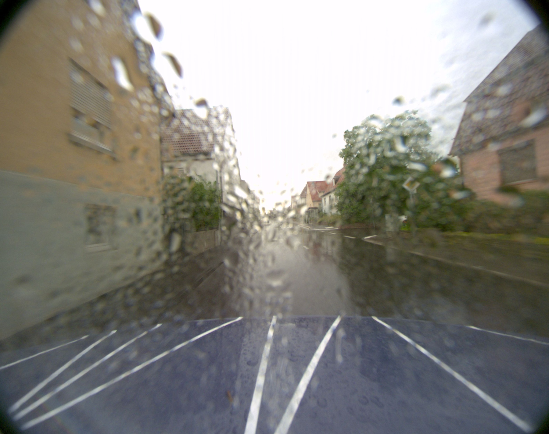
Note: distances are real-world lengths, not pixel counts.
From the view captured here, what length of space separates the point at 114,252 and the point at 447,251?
35.1ft

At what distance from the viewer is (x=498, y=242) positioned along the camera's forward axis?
617 centimetres

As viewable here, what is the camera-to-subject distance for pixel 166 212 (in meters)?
7.04

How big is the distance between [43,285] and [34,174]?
63.1 inches

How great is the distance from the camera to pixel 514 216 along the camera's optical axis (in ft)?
18.7

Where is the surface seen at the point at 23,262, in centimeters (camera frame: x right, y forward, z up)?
(-336, 257, -58)

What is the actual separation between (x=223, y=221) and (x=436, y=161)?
2723cm

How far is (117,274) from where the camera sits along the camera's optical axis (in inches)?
160

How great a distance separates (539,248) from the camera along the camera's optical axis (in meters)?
5.07

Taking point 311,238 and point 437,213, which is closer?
point 437,213

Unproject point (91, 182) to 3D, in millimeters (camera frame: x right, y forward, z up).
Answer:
(-3485, 3645, 691)

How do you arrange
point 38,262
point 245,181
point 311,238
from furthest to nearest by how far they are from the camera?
1. point 245,181
2. point 311,238
3. point 38,262

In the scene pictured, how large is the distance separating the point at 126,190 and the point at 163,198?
2579 millimetres

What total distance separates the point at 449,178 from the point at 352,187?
10.3 metres

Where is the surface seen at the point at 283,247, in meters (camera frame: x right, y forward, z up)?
(0.43, 10.65, -1.55)

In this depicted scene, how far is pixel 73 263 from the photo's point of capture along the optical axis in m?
3.20

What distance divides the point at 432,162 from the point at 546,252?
19836 mm

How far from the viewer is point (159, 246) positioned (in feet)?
18.4

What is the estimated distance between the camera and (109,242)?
3977mm

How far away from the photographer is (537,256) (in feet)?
16.5

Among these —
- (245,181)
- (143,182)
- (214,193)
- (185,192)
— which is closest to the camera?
(143,182)

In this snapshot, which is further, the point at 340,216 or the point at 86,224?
the point at 340,216

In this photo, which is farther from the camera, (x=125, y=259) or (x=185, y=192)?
(x=185, y=192)
